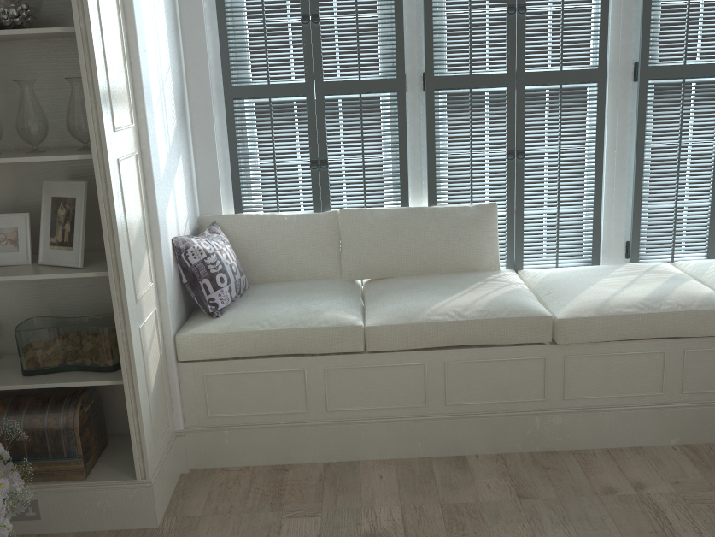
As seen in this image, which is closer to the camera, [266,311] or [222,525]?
[222,525]

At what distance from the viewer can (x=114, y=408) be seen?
314cm

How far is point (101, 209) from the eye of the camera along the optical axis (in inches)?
100

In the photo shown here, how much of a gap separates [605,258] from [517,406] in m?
1.10

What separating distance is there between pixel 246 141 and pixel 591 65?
66.3 inches

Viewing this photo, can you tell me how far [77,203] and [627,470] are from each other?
7.81ft

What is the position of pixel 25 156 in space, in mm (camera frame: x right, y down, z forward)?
(-1133, -383, 2591)

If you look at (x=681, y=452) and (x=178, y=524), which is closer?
(x=178, y=524)

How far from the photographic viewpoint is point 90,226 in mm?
2947

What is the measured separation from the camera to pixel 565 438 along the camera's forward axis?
3.25 m

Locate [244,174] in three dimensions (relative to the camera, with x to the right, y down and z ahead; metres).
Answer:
(-0.55, -0.46, 3.70)

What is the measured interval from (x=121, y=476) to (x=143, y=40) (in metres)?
1.64

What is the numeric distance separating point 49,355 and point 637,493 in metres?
2.30

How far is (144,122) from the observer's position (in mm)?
2864

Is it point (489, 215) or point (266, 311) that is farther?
point (489, 215)

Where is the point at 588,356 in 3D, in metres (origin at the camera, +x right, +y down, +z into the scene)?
(0.97, 0.37, 3.16)

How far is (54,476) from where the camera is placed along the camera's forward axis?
9.23 feet

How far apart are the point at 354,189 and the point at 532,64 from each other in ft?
3.38

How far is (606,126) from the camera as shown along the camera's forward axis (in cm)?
372

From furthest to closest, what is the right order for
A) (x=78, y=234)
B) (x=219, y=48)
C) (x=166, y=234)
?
(x=219, y=48) → (x=166, y=234) → (x=78, y=234)

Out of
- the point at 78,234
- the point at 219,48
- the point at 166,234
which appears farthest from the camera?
the point at 219,48

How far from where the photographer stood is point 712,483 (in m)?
2.96

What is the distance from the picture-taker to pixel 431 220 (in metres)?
3.66
